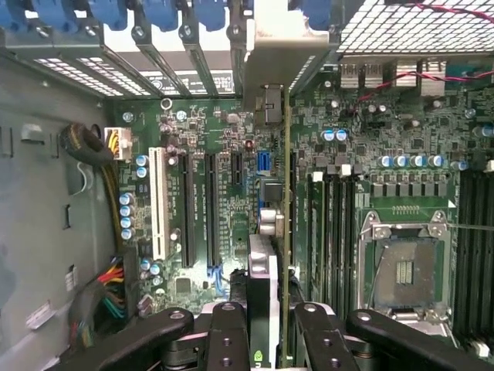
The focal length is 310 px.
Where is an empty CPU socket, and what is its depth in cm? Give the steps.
Pixel: (405, 270)
Edge pixels: (359, 261), (450, 261)
Size in the image = 450 - 359 = 91 px
Physical size ≈ 7.6 cm
Distance from the camera = focal length * physical size / size in the image = 310 * 7.6 / 91 = 25.9 cm
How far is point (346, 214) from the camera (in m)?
0.243
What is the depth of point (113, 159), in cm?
21.7
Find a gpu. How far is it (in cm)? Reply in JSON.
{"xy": [266, 294], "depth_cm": 11.8}
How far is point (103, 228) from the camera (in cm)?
22.9
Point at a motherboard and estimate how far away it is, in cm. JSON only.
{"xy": [225, 131], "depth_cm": 23.9}
